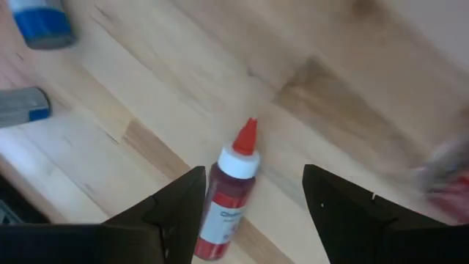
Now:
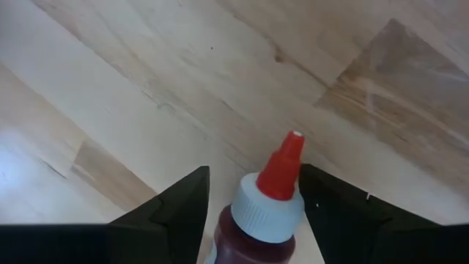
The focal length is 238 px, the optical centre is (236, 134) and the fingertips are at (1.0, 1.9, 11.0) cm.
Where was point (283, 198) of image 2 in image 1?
[248, 154]
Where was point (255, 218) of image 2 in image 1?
[231, 164]
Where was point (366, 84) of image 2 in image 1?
[299, 91]
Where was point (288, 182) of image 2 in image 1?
[250, 145]
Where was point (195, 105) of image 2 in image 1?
[202, 100]
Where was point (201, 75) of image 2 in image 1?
[206, 82]
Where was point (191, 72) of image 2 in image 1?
[200, 81]
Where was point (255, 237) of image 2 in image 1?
[231, 175]
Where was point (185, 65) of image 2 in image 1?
[197, 76]
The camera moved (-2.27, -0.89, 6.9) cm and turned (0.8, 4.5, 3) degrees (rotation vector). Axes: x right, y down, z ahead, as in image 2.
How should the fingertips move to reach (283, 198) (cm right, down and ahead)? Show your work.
Same point in image 1: (248, 154)
Lens distortion: small
Corrected for the turn = (248, 154) rotated by (-0.8, -4.5, -3) degrees = (230, 157)
Parallax in x = 230 - 283 = -53 px
Pixels from centre = 230 - 236 = -6 px
Depth = (focal length · move right - pixels from centre · move ahead) / parallax = (238 · (-2.27) - (-6) · 6.9) / (-53) = (-540.26 - (-41.4)) / (-53) = -498.86 / (-53) = 9.4 cm
Right of the camera = (x - centre x) · depth / focal length = (283 - 236) · 9.4 / 238 = 1.9 cm
Down from the camera = (y - centre y) · depth / focal length = (198 - 134) · 9.4 / 238 = 2.5 cm
From the fingertips = (right, down, depth) - fingertips = (1.9, 2.5, 9.4) - (1.0, 1.9, 11.0) = (0.9, 0.6, -1.6) cm
Would closing now pinch that exact spot? yes
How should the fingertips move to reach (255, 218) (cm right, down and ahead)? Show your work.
Same point in image 1: (231, 164)
Lens distortion: small
Corrected for the turn = (231, 164) rotated by (-0.8, -4.5, -3) degrees = (214, 168)
Parallax in y = 168 - 218 = -50 px
Pixels from centre = 168 - 134 = 34 px
Depth = (focal length · move down - pixels from centre · move ahead) / parallax = (238 · (-0.89) - 34 · 6.9) / (-50) = (-211.82 - 234.6) / (-50) = -446.42 / (-50) = 8.9 cm
Right of the camera = (x - centre x) · depth / focal length = (255 - 236) · 8.9 / 238 = 0.7 cm
Down from the camera = (y - centre y) · depth / focal length = (218 - 134) · 8.9 / 238 = 3.1 cm
From the fingertips = (right, down, depth) - fingertips = (0.7, 3.1, 8.9) - (1.0, 1.9, 11.0) = (-0.3, 1.2, -2.1) cm
Would closing now pinch that exact spot? yes
